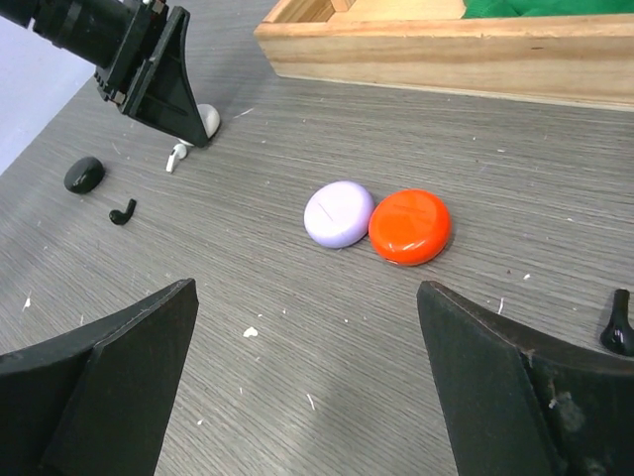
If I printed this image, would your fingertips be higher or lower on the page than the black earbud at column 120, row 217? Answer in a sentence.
In the image, the fingertips appear lower than the black earbud at column 120, row 217.
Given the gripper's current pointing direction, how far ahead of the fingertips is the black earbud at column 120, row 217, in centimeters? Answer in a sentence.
Ignoring sideways offset, the black earbud at column 120, row 217 is ahead of the fingertips along the tool axis by 18.3 centimeters.
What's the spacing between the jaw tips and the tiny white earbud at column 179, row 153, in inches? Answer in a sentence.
The Euclidean distance from the gripper fingertips to the tiny white earbud at column 179, row 153 is 11.9 inches.
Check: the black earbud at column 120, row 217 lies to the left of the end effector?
yep
